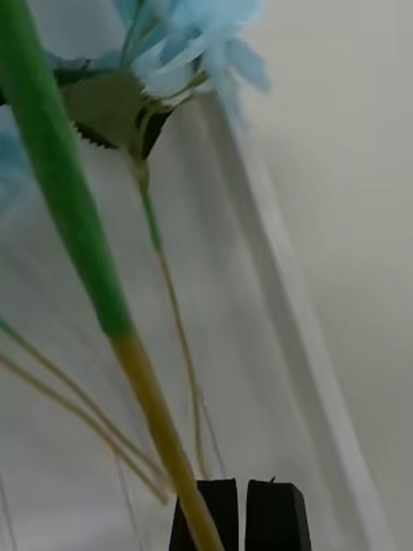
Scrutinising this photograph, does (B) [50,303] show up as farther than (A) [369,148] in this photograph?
No

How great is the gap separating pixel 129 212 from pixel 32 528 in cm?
17.1

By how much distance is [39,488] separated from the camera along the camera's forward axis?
0.915 ft

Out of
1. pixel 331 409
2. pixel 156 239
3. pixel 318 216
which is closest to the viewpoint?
pixel 331 409

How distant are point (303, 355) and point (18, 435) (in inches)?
6.12

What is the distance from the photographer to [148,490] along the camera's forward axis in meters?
0.29

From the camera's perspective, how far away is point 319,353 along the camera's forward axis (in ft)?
0.94

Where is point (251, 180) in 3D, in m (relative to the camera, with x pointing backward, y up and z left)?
(-0.296, 0.055, -0.026)

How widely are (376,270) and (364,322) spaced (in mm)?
36

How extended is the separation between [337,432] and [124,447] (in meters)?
0.11

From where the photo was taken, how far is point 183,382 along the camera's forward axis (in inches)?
11.75

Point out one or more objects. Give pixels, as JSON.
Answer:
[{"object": "blue flowers", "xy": [180, 8]}, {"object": "long green stem", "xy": [39, 126]}]

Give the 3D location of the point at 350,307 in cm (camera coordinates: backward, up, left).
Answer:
(-33.0, -2.0, -9.1)

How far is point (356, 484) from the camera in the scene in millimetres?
276

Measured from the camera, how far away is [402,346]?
1.087 feet

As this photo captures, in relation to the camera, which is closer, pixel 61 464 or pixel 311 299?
pixel 61 464

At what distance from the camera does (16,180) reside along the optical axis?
300 millimetres

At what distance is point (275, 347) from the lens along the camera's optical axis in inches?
12.23
